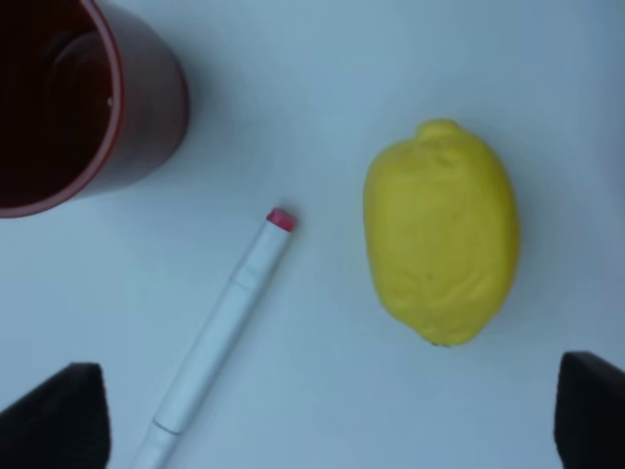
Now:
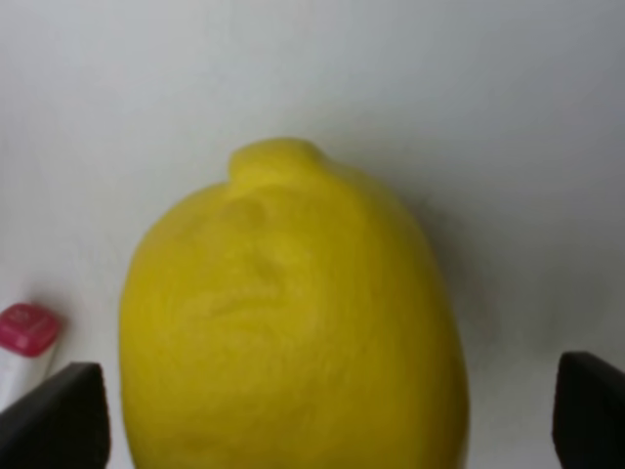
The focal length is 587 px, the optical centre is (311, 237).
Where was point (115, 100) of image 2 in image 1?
[341, 105]
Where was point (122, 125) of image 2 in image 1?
[343, 117]
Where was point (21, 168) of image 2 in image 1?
[287, 137]
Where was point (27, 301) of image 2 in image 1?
[277, 209]
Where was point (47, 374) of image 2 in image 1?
[285, 248]
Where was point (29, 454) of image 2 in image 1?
on the gripper
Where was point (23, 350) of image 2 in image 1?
[284, 228]
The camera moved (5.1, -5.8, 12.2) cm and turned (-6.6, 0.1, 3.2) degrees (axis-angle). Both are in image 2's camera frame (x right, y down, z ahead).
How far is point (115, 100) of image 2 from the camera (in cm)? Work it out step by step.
Same point in image 1: (341, 105)
Lens distortion: small
With the camera's turn undone = (341, 105) rotated by (6.6, -0.1, -3.2) degrees = (331, 30)
Disparity in x = 331 − 115 = 216 px
Pixels from centre = 331 − 311 = 20 px
Depth = (focal length × move right − pixels from centre × move ahead) / disparity = (587 × 5.1 − 20 × 12.2) / 216 = (2993.7 − 244) / 216 = 2749.7 / 216 = 12.7 cm
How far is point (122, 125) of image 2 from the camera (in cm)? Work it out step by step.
Same point in image 1: (343, 117)
Lens distortion: small
With the camera's turn undone = (343, 117) rotated by (6.6, -0.1, -3.2) degrees = (334, 43)
Disparity in x = 334 − 122 = 212 px
Pixels from centre = 334 − 311 = 23 px
Depth = (focal length × move right − pixels from centre × move ahead) / disparity = (587 × 5.1 − 23 × 12.2) / 212 = (2993.7 − 280.6) / 212 = 2713.1 / 212 = 12.8 cm
